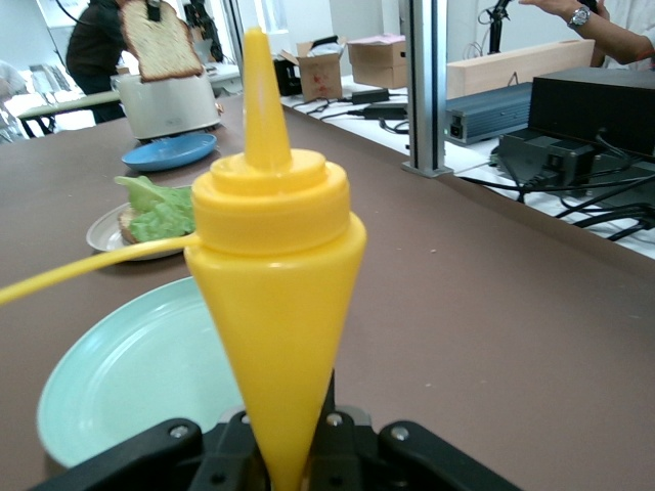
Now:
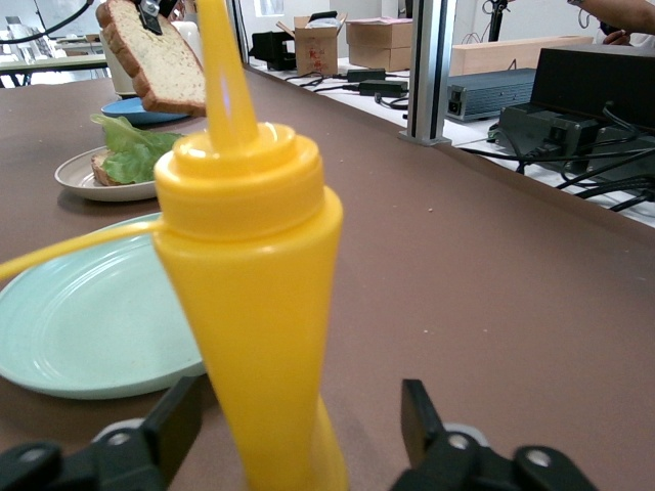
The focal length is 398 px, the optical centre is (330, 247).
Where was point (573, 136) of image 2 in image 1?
[570, 164]
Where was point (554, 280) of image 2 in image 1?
[550, 323]
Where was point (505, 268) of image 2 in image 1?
[503, 312]
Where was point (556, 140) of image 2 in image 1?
[554, 167]
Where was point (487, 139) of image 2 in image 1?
[489, 163]
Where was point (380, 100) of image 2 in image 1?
[384, 125]
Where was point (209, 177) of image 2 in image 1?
moved
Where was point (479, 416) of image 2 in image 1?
hidden
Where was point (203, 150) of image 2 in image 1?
moved
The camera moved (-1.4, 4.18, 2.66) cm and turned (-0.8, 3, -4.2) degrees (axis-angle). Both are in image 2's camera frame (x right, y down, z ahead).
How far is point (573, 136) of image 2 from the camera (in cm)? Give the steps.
Same point in image 1: (570, 164)
Lens distortion: small
With the camera's turn undone = (570, 164) rotated by (0.8, -3, 4.2) degrees = (548, 177)
Parallax in y = 177 - 136 = 41 px
Pixels from centre = 177 - 247 = -70 px
Depth = (focal length × move down - pixels from centre × move ahead) / parallax = (398 × 4.18 - (-70) × 2.66) / 41 = (1663.64 - (-186.2)) / 41 = 1849.84 / 41 = 45.1 cm
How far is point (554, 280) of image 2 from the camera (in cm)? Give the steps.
Same point in image 1: (550, 323)
Lens distortion: small
With the camera's turn undone = (550, 323) rotated by (0.8, -3, 4.2) degrees = (517, 330)
Parallax in y = 330 - 280 = 50 px
Pixels from centre = 330 - 247 = 83 px
Depth = (focal length × move down - pixels from centre × move ahead) / parallax = (398 × 4.18 - 83 × 2.66) / 50 = (1663.64 - 220.78) / 50 = 1442.86 / 50 = 28.9 cm
